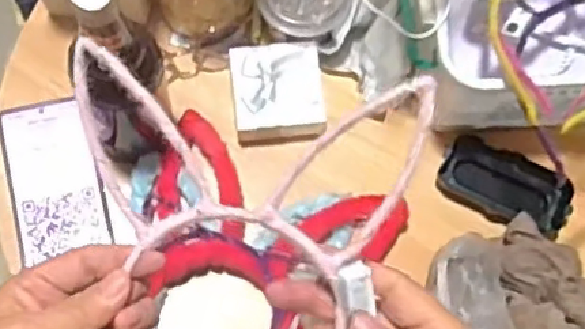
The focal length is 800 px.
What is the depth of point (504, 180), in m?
0.663
